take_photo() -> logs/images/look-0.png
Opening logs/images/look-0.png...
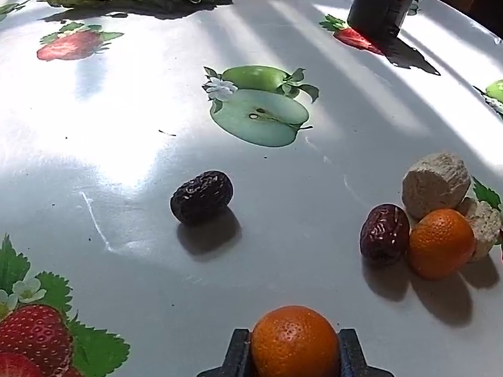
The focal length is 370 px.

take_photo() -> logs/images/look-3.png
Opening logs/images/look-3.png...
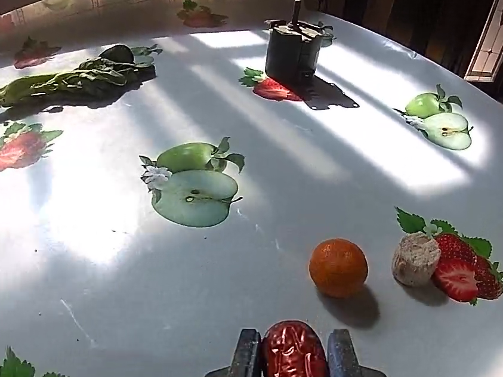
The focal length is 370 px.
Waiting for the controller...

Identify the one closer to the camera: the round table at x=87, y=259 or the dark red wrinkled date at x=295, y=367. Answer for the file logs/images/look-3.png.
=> The dark red wrinkled date
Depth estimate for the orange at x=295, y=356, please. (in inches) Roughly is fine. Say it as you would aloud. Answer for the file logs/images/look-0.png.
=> Four inches
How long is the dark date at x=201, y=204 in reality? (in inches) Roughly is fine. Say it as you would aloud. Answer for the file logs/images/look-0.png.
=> One inch
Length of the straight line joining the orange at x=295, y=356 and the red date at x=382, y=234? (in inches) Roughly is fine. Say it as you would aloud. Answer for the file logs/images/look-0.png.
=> Three inches
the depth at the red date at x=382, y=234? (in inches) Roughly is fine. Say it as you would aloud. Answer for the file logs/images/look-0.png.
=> Six inches
